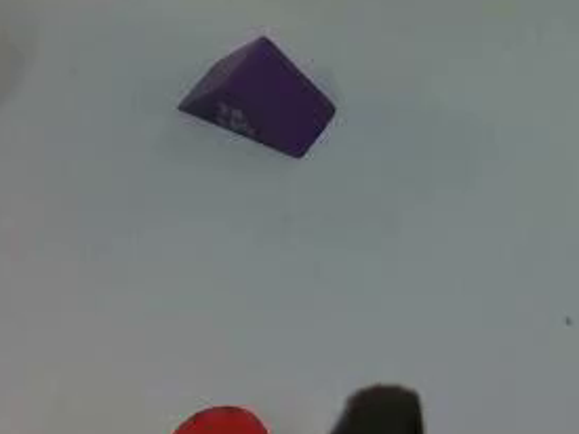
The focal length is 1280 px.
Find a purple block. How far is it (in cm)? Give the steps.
Pixel: (255, 93)
Edge pixels: (212, 65), (312, 140)
Size in pixels = sqrt((312 - 212)^2 + (140 - 65)^2) = 125 px
Actual size ≈ 4.9 cm
Depth = focal length * actual size / size in pixels = 1280 * 4.9 / 125 = 50.2 cm
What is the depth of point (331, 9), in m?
0.548
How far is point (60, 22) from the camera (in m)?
0.546
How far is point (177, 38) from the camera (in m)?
0.538
